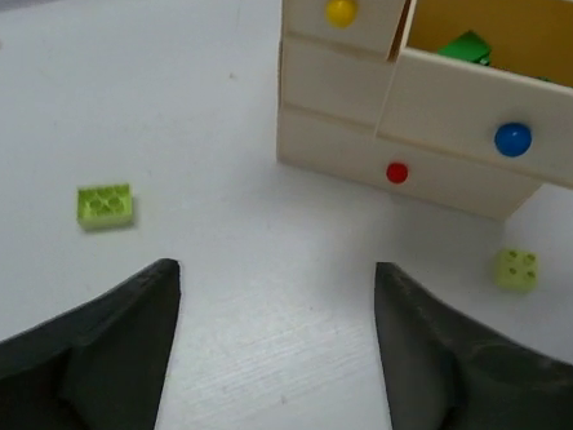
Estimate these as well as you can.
Question: What's the depth to point column 244, row 10?
Answer: about 58.5 centimetres

Question: What's the depth to point column 550, row 258?
Answer: about 46.5 centimetres

Question: What's the depth to point column 47, row 7?
Answer: about 57.3 centimetres

Question: What's the depth to point column 89, row 23?
Answer: about 56.5 centimetres

Question: What's the depth to point column 463, row 9?
Answer: about 29.8 centimetres

